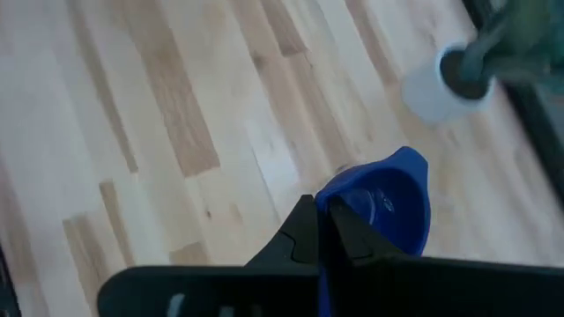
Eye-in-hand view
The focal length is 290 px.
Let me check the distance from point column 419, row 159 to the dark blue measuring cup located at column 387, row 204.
25 mm
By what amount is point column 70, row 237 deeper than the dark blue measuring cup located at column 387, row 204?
169 mm
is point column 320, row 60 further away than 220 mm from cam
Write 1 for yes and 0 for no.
1
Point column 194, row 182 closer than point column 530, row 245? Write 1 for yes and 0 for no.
1
